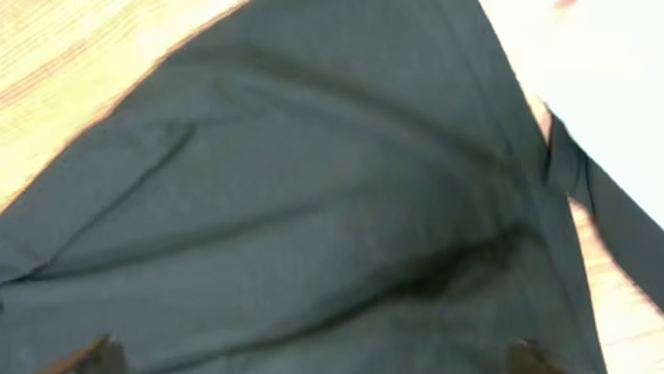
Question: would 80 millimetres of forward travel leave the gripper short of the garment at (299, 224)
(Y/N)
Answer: Y.

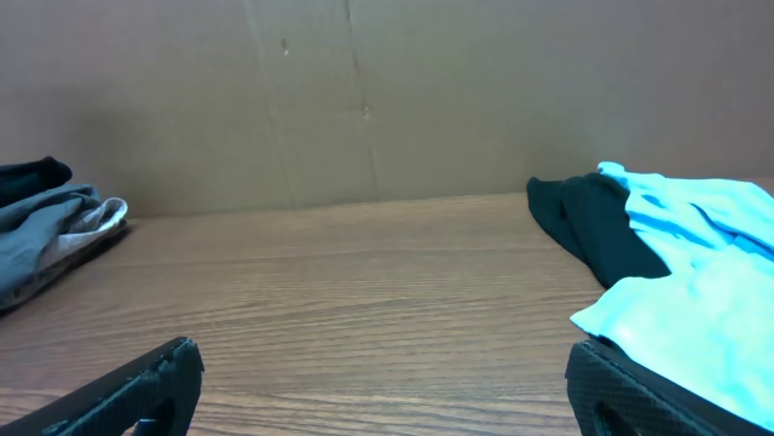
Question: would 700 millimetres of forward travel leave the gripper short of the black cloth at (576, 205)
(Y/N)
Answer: N.

